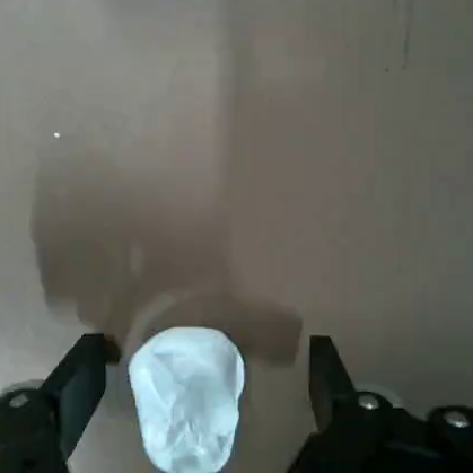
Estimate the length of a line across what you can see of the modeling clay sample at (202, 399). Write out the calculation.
Physical size ~ 3.6 cm
Edges: (134, 399), (241, 399)
Apparent size = 241 - 134 = 107 px
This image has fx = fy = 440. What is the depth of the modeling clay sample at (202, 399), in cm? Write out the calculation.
Distance from the camera = focal length * physical size / apparent size = 440 * 3.6 / 107 = 14.8 cm
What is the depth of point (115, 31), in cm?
12.5
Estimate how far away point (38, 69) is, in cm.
12.8
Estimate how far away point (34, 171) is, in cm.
13.6
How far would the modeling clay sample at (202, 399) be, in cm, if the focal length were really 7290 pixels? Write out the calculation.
Distance from the camera = focal length * physical size / apparent size = 7290 * 3.6 / 107 = 245.3 cm
